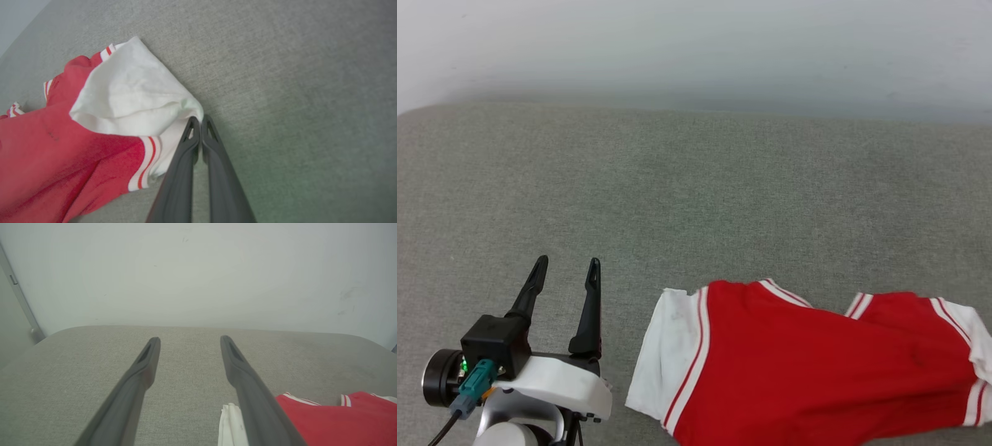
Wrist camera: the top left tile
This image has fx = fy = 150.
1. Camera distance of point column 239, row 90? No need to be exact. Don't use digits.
Eleven centimetres
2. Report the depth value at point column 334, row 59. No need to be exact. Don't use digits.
Nine centimetres
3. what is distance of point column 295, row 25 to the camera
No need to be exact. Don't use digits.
Ten centimetres
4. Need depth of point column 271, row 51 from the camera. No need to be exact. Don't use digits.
Ten centimetres
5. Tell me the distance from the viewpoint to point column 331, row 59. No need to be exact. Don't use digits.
Nine centimetres
